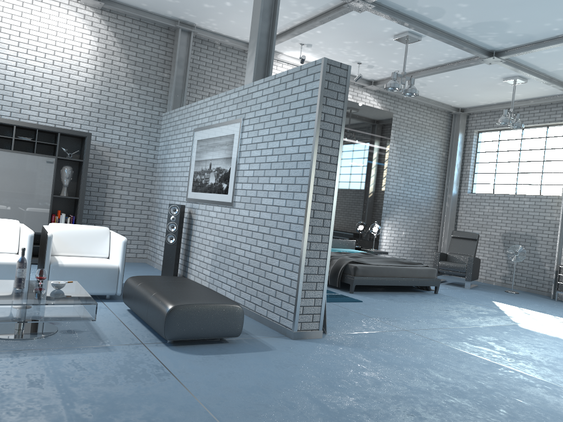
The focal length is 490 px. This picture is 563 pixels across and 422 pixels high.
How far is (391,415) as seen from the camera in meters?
2.85

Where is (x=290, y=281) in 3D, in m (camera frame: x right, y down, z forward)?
(0.08, 0.63, 4.41)

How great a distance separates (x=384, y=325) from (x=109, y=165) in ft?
16.2

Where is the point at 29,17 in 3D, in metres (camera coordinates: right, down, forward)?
(-3.62, -2.79, 7.02)

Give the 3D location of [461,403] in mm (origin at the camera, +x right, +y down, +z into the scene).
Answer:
(1167, 1253, 3171)

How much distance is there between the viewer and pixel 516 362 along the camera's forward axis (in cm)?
436

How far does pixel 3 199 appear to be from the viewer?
6.46m

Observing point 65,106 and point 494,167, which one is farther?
point 494,167

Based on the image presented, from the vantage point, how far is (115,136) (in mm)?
7738

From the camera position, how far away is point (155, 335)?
3.95 meters

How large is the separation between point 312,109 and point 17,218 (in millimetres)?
4531

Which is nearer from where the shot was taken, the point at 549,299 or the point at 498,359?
the point at 498,359

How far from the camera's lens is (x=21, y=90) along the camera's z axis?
7.02 metres

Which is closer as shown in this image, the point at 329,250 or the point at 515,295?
the point at 329,250

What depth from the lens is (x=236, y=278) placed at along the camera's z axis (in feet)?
17.5

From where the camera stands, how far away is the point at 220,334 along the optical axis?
3875 millimetres

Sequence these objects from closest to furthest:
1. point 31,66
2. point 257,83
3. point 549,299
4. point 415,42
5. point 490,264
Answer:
point 257,83, point 31,66, point 415,42, point 549,299, point 490,264

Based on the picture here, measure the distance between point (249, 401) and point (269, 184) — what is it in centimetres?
249

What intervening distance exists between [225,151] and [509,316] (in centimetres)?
451

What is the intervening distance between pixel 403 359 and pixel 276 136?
239 cm

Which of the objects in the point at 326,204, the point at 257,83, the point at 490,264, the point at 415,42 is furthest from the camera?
the point at 490,264

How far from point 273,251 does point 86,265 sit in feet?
6.18

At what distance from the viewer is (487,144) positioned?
1143cm
